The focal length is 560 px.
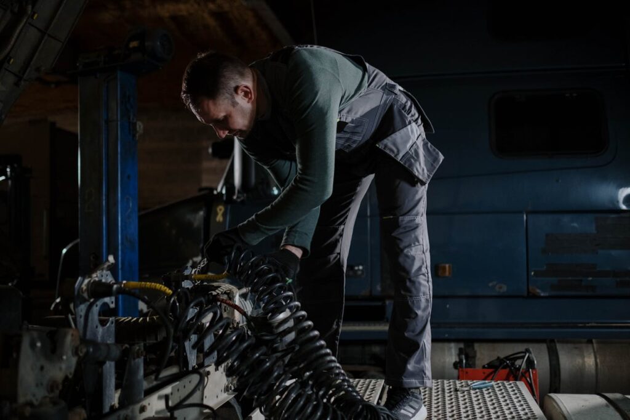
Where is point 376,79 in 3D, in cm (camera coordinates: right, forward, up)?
(27, 244, 57)

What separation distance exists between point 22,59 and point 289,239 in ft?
7.71

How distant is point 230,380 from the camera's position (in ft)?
7.00

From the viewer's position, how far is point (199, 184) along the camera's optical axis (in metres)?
9.38

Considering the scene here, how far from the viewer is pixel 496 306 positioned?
3889 millimetres

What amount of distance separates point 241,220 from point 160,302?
2.15 m

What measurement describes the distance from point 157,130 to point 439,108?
6.69m

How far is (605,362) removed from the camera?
149 inches

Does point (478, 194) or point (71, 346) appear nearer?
point (71, 346)

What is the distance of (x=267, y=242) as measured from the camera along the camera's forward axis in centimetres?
414

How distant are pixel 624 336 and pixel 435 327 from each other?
4.06ft

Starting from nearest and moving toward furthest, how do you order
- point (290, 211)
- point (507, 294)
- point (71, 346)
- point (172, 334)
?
point (71, 346) < point (172, 334) < point (290, 211) < point (507, 294)

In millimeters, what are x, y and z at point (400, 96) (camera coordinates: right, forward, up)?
(384, 2496, 508)

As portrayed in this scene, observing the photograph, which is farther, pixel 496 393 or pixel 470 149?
pixel 470 149

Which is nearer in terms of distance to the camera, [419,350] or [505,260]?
[419,350]

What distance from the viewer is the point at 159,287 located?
69.8 inches

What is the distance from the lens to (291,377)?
2.01 metres

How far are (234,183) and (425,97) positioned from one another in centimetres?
152

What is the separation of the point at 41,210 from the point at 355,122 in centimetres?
613

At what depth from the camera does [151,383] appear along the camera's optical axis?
171cm

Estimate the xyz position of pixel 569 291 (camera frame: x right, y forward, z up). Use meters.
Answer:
(1.74, 3.82, -0.56)

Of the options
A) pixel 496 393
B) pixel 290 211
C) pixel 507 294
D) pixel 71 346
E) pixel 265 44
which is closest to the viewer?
pixel 71 346

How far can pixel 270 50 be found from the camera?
20.3 feet
